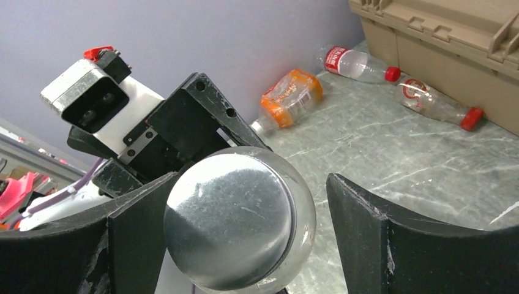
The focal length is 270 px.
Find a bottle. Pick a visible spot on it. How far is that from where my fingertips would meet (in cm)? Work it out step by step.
Where the fingertips would meet: at (254, 179), depth ≈ 14.9 cm
Bottle: at (352, 64), depth ≈ 64.5 cm
Forward = object depth - fingertip depth = 64.5 - 14.9 = 49.6 cm
Right of the fingertips ≈ 22.0 cm
Down from the fingertips ≈ -21.8 cm
Distance = sqrt(forward^2 + right^2 + down^2) = sqrt(49.6^2 + 22.0^2 + (-21.8)^2) = 58.5 cm
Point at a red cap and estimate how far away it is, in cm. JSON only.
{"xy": [474, 113], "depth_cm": 45.6}
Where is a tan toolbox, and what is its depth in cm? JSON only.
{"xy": [449, 39], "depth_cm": 39.4}
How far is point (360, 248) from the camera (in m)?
0.098
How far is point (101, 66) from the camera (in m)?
0.184
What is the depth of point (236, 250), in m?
0.105
